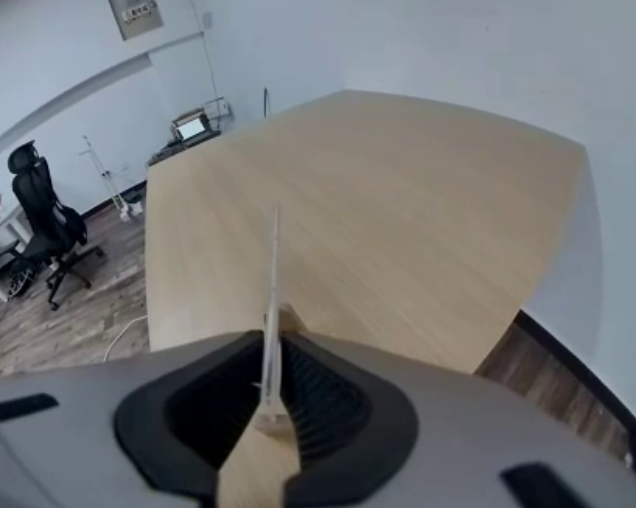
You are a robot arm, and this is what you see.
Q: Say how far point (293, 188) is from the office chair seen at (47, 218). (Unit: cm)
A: 192.0
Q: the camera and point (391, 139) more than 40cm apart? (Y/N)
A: Y.
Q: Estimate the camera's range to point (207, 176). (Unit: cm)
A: 53.9
